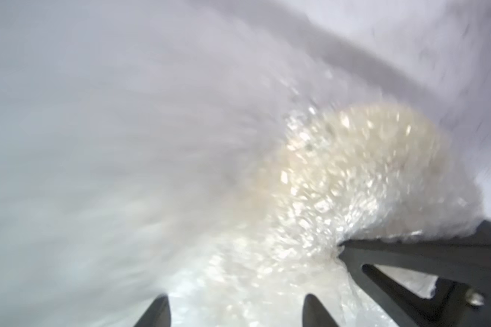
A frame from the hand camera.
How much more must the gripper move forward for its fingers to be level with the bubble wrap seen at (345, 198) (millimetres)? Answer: 48 mm
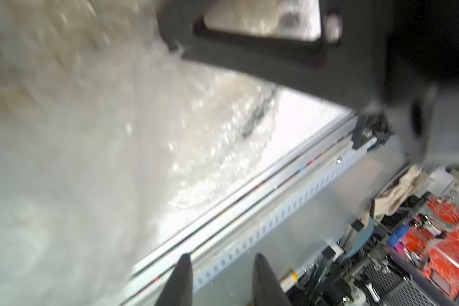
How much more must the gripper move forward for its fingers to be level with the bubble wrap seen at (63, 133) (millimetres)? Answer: 32 mm
